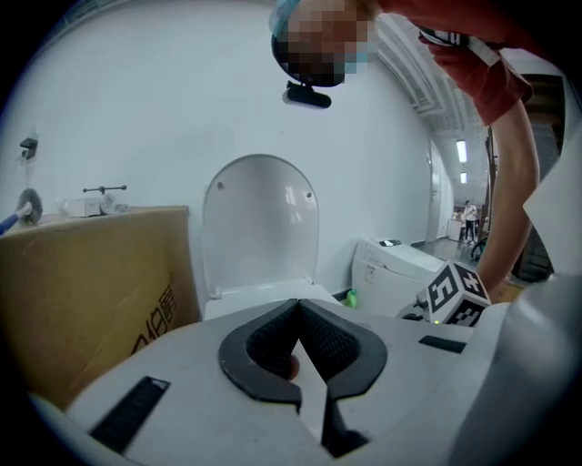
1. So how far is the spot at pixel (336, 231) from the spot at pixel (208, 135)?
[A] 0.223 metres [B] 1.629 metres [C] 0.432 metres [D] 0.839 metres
[D]
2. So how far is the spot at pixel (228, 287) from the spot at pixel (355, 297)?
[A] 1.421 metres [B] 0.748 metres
[B]
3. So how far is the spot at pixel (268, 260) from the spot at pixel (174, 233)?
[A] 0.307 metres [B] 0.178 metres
[A]
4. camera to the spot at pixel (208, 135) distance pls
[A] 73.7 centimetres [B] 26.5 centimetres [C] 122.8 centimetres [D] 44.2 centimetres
[D]
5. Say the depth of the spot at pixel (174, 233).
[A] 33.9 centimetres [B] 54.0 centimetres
[A]
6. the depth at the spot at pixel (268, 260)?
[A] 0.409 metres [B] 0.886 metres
[A]
